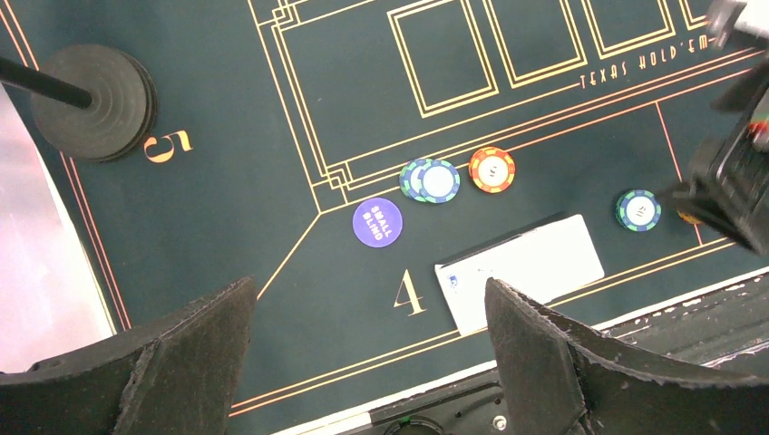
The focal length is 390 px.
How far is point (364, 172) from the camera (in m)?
0.38
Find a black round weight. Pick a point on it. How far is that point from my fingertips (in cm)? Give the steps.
Where the fingertips would meet: pixel (369, 285), depth ≈ 14.8 cm
Black round weight: pixel (97, 131), depth ≈ 35.5 cm
Ahead = object depth − fingertip depth = 35.5 − 14.8 = 20.7 cm
Right of the fingertips ≈ -26.2 cm
Down from the fingertips ≈ -10.6 cm
Total distance = √(ahead² + right² + down²) = √(20.7² + (-26.2)² + (-10.6)²) = 35.0 cm
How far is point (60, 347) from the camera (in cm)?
37.6
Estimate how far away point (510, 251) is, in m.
0.36
